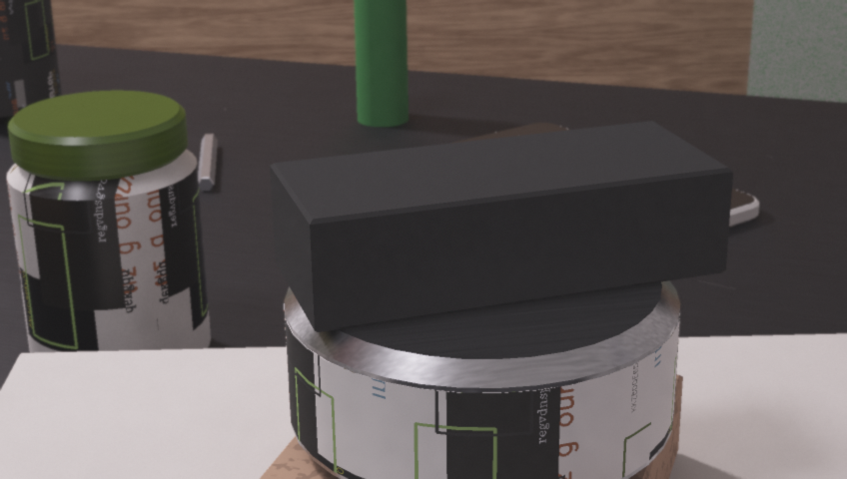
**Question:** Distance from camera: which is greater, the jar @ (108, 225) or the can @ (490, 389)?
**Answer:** The jar

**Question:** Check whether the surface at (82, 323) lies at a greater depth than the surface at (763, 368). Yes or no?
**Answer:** Yes

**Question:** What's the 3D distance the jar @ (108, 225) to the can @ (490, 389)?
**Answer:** 229 mm

